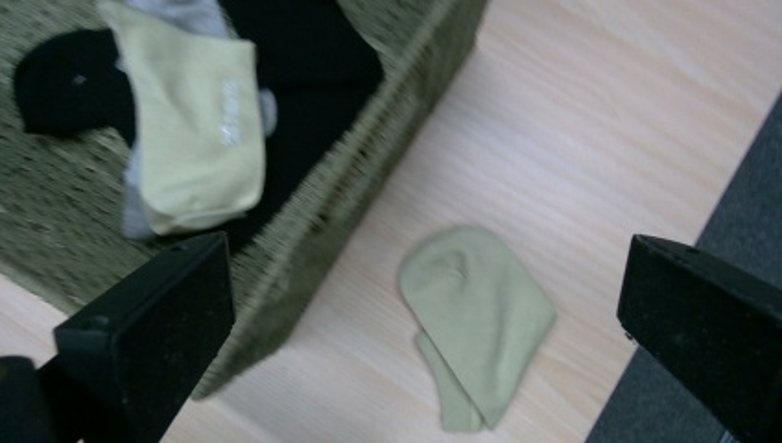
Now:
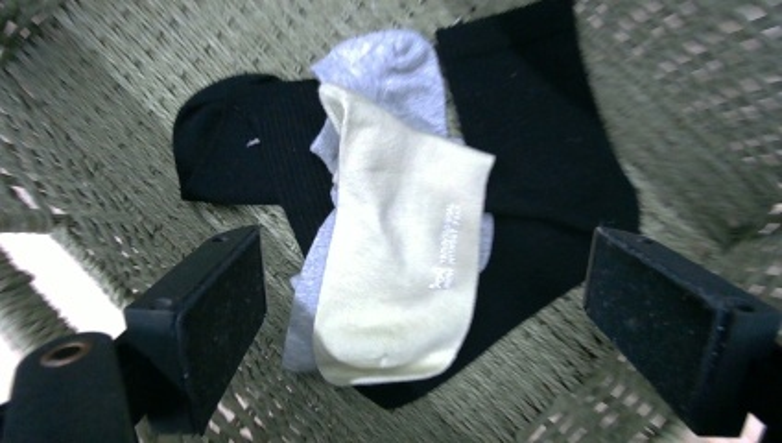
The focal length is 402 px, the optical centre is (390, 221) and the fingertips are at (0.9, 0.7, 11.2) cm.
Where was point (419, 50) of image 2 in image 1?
out of view
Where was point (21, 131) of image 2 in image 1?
out of view
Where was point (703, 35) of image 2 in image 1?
out of view
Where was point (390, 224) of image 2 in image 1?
[178, 100]
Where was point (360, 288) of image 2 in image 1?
[169, 156]
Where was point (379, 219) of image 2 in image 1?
[167, 95]
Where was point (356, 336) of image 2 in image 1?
[172, 191]
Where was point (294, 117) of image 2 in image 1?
[107, 53]
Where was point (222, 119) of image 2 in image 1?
[52, 68]
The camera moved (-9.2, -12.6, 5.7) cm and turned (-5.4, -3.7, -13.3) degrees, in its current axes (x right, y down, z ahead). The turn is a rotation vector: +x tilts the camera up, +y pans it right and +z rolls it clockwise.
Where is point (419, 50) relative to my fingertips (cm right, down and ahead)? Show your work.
In image 1: out of view, so can't triangulate
Depth by eye ≈ 21.2 cm
Right of the camera = (x - centre x) × depth / focal length = (419 - 390) × 21.2 / 402 = 1.5 cm
Down from the camera = (y - centre y) × depth / focal length = (50 - 221) × 21.2 / 402 = -9.0 cm
Offset = (right, down, depth) - fingertips = (1.5, -9.0, 21.2) - (0.9, 0.7, 11.2) = (0.6, -9.7, 10.0) cm
Would the fingertips close on that exact spot? no
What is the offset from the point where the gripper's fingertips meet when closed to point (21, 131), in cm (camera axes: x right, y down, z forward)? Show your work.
In image 1: out of view, so can't triangulate
Depth by eye ≈ 20.9 cm
Right of the camera ≈ -19.4 cm
Down from the camera ≈ -4.7 cm
Offset = (right, down, depth) - fingertips = (-19.4, -4.7, 20.9) - (0.9, 0.7, 11.2) = (-20.3, -5.4, 9.7) cm
Would the fingertips close on that exact spot? no
